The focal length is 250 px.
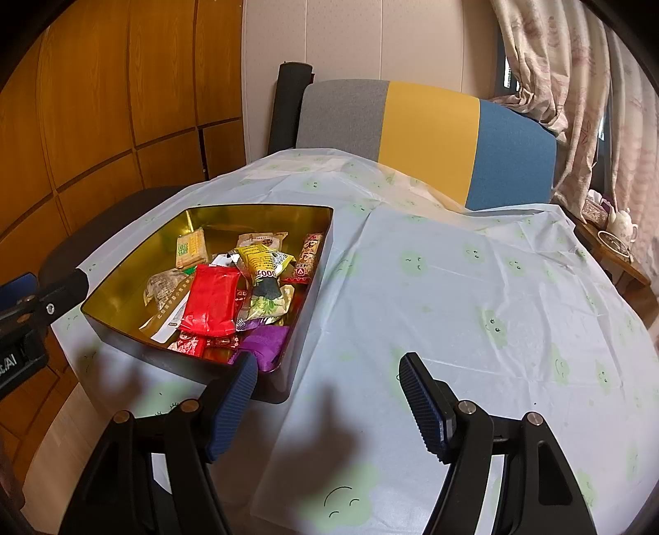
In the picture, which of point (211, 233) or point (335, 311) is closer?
point (335, 311)

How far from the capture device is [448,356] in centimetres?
23.5

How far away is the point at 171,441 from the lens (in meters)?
0.053

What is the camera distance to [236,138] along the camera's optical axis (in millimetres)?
1251

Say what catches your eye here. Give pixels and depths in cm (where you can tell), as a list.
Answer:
- purple packet [266, 342]: 20.6 cm
- red packet [210, 298]: 23.1 cm
- gold-lined tin box [136, 264]: 29.3 cm
- teapot [622, 224]
- yellow packet [260, 257]: 26.6 cm
- cracker pack [192, 247]: 33.5 cm

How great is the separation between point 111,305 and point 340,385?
310 millimetres

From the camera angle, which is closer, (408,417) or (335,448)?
(335,448)

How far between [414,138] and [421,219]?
0.569m

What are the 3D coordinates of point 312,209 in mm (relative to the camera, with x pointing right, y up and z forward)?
(-22, 115, 362)

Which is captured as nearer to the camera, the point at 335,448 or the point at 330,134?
the point at 335,448

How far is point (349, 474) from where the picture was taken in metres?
0.150

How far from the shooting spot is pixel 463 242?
1.355 feet

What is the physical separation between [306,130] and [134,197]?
74.4cm

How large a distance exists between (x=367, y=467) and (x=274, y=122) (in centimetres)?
133.5

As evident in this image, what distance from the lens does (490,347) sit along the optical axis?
0.800ft

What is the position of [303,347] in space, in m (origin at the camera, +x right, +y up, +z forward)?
(-0.023, -0.058, 0.238)

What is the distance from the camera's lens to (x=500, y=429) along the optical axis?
62mm

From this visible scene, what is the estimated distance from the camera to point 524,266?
14.48 inches
